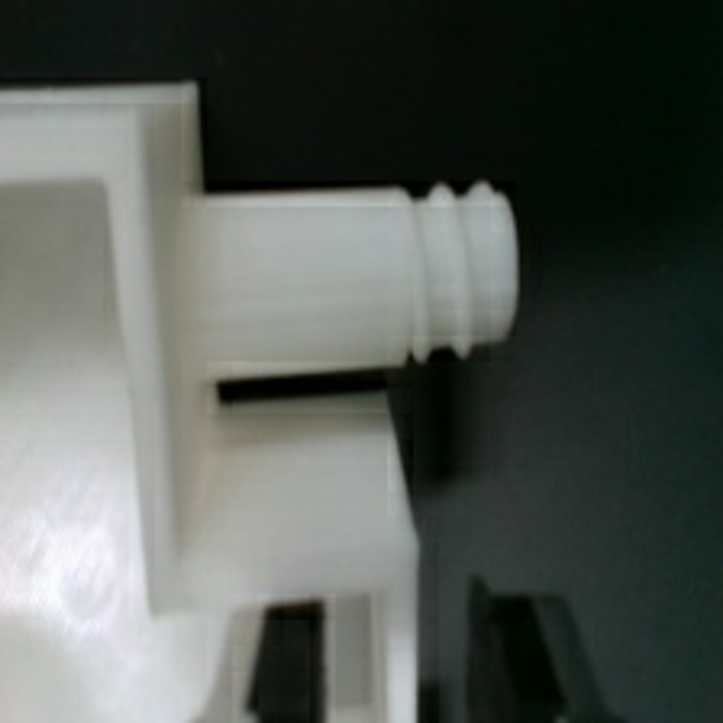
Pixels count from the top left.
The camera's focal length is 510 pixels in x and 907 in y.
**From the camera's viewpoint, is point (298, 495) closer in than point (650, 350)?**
Yes

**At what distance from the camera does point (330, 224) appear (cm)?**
It's roughly 7.0 centimetres from the lens.

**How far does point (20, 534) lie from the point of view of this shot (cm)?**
I'd say 8.9 centimetres.

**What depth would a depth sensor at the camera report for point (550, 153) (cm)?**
That's 8.7 centimetres.

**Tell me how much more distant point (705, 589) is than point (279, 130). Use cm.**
Approximately 2.7 centimetres.

